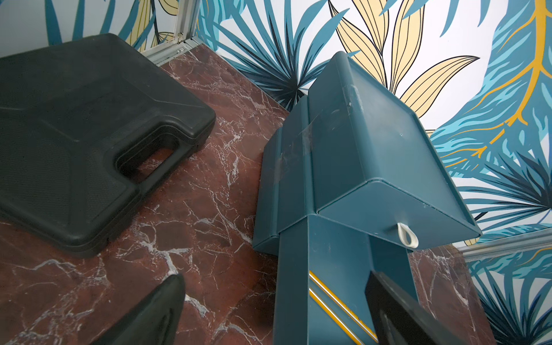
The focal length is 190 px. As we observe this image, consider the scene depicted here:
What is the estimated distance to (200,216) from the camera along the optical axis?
0.288 meters

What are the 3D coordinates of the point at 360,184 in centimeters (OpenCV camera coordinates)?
(6.9, 0.9, 15.5)

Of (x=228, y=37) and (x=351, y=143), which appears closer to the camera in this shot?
(x=351, y=143)

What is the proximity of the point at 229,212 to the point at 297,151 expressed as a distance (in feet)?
0.477

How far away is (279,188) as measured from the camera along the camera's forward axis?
276 millimetres

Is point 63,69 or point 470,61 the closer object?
point 63,69

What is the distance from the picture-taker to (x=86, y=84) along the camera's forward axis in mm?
225

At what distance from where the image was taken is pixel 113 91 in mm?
238

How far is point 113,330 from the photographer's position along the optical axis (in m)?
0.061

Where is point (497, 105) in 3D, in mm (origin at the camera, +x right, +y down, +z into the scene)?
(516, -144, 447)

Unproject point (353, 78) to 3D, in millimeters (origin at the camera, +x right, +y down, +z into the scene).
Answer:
(93, -105, 232)

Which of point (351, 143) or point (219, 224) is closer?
point (351, 143)

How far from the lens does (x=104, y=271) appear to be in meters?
0.207

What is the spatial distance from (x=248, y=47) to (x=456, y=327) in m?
0.867

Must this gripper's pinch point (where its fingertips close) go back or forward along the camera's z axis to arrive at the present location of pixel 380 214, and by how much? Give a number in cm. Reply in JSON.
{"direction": "forward", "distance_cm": 9.4}

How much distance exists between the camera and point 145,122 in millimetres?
241

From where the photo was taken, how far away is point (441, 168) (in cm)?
26.1

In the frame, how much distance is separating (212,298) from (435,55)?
1.979ft

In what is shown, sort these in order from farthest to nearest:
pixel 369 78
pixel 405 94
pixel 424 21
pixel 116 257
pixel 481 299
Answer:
pixel 481 299
pixel 405 94
pixel 424 21
pixel 369 78
pixel 116 257

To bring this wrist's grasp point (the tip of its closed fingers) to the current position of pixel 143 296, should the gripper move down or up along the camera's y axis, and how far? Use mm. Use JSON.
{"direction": "down", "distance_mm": 80}

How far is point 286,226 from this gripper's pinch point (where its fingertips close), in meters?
0.134

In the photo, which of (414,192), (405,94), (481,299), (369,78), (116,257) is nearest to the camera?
(414,192)

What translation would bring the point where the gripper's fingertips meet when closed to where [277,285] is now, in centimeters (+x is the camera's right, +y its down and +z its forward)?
(0.2, 6.3, 11.0)

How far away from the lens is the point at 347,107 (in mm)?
202

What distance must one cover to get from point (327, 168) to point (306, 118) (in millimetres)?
109

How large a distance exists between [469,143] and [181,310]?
2.357 ft

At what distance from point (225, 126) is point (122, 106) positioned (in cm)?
18.4
